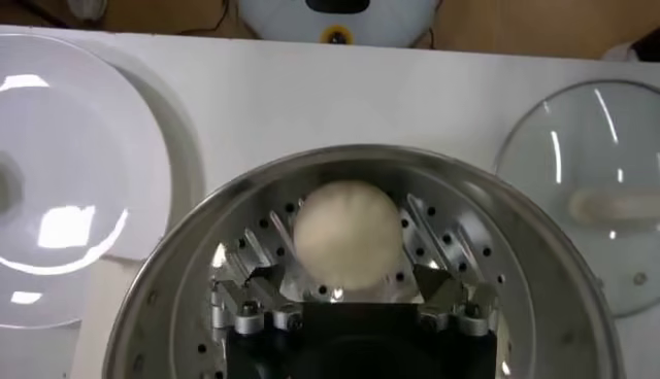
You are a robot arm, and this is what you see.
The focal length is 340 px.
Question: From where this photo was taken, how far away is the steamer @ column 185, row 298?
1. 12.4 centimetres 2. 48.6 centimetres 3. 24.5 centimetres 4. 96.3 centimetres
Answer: 3. 24.5 centimetres

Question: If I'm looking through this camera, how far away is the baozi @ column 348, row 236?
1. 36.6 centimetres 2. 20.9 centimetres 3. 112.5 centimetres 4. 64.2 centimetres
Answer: 2. 20.9 centimetres

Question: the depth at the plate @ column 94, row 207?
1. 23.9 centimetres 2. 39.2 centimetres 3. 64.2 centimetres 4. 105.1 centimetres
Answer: 2. 39.2 centimetres

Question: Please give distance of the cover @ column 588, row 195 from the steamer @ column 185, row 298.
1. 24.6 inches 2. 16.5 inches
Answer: 2. 16.5 inches

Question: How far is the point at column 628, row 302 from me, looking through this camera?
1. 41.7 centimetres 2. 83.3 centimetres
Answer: 1. 41.7 centimetres

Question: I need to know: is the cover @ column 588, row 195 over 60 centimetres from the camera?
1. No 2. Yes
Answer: 1. No

